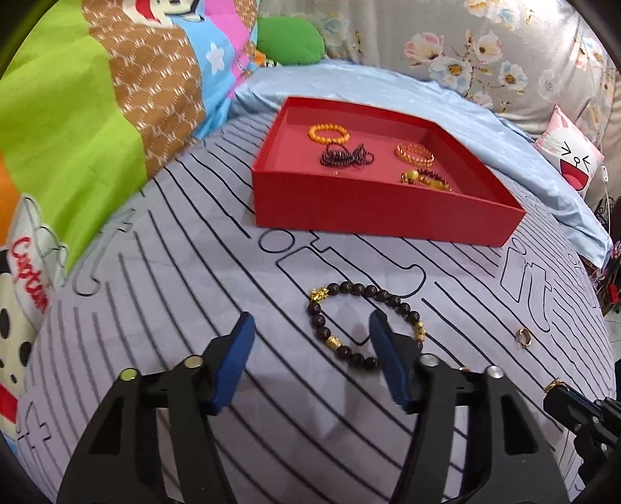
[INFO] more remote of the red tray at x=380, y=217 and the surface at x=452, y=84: The surface at x=452, y=84.
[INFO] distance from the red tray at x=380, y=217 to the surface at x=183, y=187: 178 millimeters.
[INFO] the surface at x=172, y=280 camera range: 135 millimeters.
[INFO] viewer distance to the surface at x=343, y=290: 142 millimeters.
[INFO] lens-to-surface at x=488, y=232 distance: 168 millimeters.
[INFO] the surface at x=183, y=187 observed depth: 199 millimeters.
